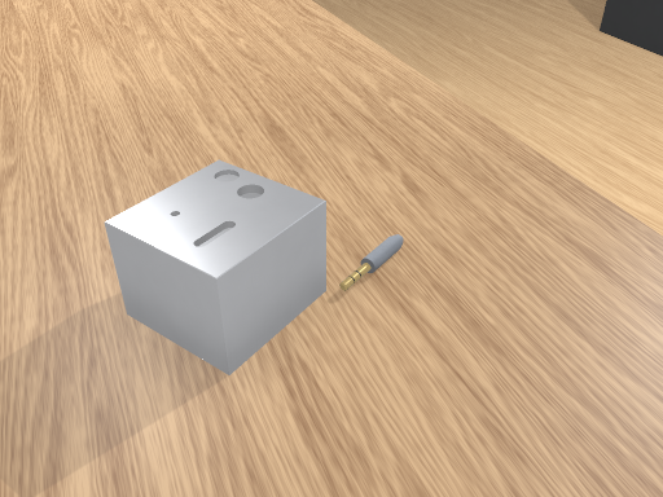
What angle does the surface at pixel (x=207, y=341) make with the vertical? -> 0°.
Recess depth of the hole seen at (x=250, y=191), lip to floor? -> 0.6 cm.
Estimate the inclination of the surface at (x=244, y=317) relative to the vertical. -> 0°.
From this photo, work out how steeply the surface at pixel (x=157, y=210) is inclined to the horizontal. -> 0°.
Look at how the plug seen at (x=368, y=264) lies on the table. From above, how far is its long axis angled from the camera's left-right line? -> 53°.
